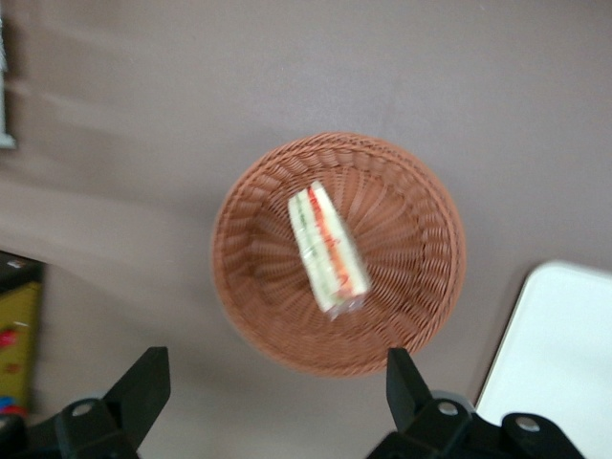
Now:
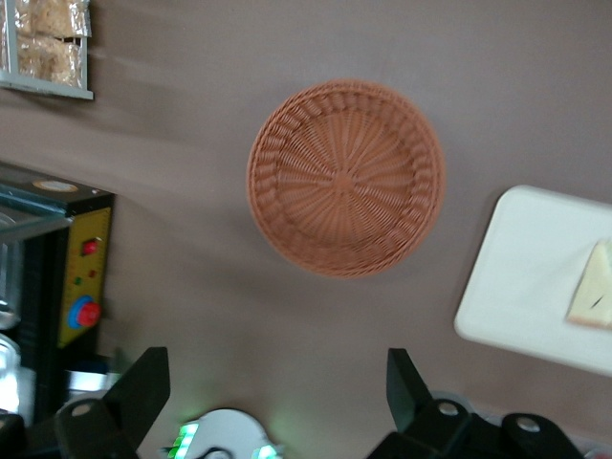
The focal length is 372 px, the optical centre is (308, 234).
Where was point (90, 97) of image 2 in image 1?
[11, 144]
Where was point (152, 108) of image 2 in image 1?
[92, 158]
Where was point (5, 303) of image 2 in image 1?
out of view
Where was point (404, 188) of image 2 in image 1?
[411, 263]
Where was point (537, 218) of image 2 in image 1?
[575, 299]
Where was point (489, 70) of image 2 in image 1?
[517, 120]
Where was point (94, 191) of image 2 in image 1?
[13, 264]
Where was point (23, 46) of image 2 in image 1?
out of view
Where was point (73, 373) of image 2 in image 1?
out of view
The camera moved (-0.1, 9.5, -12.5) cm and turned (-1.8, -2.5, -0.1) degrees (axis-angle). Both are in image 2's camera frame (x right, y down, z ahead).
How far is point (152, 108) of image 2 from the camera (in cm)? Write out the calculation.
Match in image 1: (92, 158)
Lens distortion: small
Without the rotation = (92, 158) rotated by (1.8, 2.5, 0.1) degrees = (112, 147)
Disparity in x = 112 - 152 = -40 px
Pixels from centre = 112 - 308 = -196 px
Depth = (focal length * move right - pixels from centre * move ahead) / disparity = (372 * (-0.1) - (-196) * (-12.5)) / (-40) = (-37.2 - 2450) / (-40) = -2487.2 / (-40) = 62.2 cm
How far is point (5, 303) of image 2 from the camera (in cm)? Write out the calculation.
Match in image 1: out of view, so can't triangulate
Estimated depth: about 60.6 cm
